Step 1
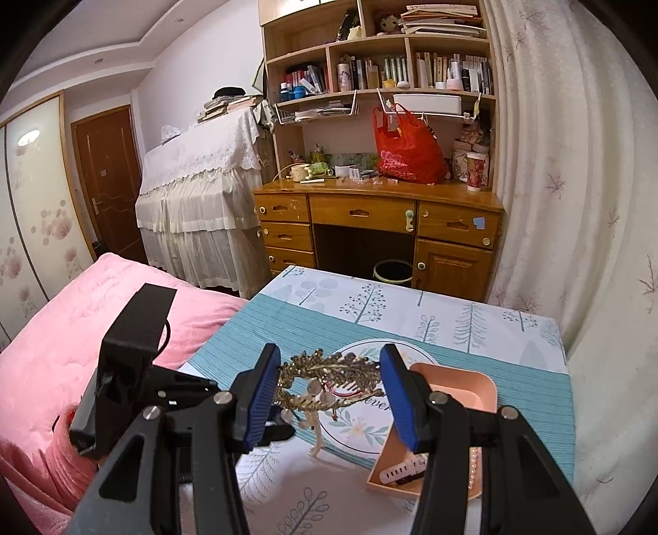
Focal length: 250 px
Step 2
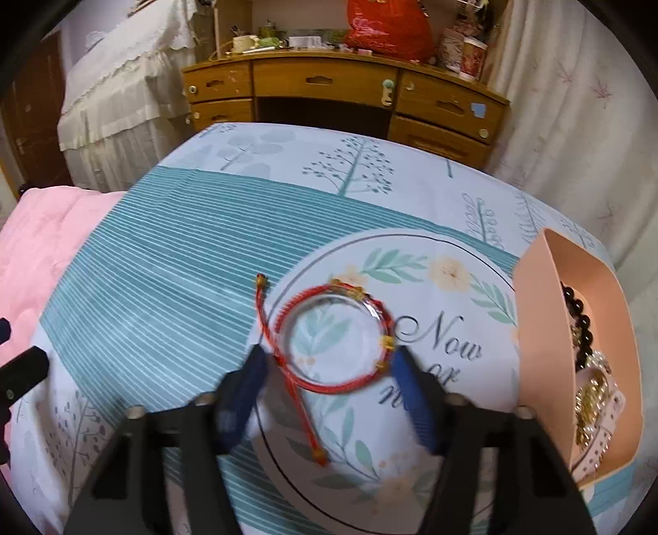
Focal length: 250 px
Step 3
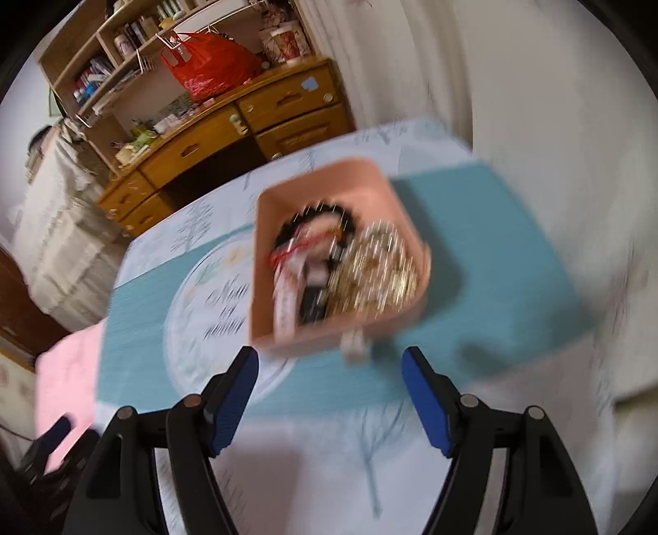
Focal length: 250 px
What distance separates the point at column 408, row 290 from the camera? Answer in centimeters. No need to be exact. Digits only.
19
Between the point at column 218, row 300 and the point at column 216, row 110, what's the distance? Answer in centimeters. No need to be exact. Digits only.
78
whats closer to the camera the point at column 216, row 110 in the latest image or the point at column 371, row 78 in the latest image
point at column 371, row 78 in the latest image
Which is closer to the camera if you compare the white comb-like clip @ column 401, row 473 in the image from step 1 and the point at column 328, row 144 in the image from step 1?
white comb-like clip @ column 401, row 473 in the image from step 1
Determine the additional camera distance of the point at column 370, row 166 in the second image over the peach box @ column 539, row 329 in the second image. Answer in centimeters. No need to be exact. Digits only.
12
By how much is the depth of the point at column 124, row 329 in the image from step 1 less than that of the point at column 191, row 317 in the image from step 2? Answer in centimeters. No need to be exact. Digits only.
4
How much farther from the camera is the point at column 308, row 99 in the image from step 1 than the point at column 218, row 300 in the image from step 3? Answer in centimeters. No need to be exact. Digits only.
78
